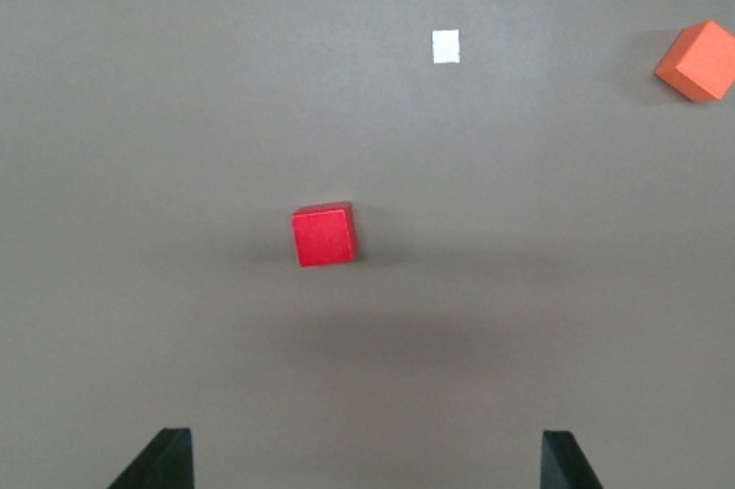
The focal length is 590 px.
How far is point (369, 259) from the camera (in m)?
0.58
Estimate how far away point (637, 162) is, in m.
0.56
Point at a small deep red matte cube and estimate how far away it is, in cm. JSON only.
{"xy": [326, 237], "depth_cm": 53.1}
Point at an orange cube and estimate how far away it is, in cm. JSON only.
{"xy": [705, 60], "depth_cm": 50.5}
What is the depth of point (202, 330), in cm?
59.1
